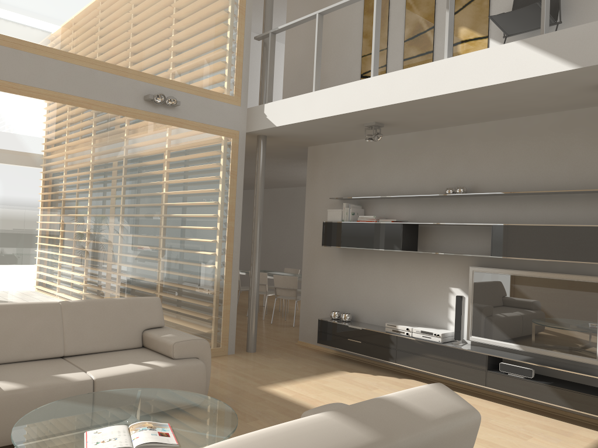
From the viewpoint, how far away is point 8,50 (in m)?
4.57

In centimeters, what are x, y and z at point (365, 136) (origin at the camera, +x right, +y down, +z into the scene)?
(72, -94, 557)

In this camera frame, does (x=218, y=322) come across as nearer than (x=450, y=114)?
No

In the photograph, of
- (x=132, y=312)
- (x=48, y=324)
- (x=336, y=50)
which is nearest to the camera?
(x=48, y=324)

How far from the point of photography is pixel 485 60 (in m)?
4.06

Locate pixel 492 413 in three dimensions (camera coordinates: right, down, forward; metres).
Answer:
(1.67, 1.65, 4.49)

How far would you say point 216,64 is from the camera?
6.04 meters

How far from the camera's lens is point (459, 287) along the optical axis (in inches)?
210

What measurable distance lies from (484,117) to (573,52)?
146cm

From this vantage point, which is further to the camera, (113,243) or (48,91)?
(113,243)

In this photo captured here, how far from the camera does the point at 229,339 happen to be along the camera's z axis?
622 centimetres

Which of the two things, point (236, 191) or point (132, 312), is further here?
point (236, 191)

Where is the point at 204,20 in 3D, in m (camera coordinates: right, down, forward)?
(-1.08, -2.33, 5.92)

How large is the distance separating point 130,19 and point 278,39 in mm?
5471

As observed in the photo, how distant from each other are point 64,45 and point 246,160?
4.12 meters

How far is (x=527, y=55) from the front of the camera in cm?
382

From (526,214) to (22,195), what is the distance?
182 inches

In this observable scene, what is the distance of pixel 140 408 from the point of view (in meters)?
3.13

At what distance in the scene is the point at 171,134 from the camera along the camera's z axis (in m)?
5.66

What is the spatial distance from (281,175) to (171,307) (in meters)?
5.35

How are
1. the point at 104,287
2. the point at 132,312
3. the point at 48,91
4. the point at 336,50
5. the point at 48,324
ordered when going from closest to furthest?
the point at 48,324 → the point at 132,312 → the point at 48,91 → the point at 104,287 → the point at 336,50

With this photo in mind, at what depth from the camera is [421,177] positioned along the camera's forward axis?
5.74 meters

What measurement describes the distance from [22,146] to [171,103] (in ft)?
5.11
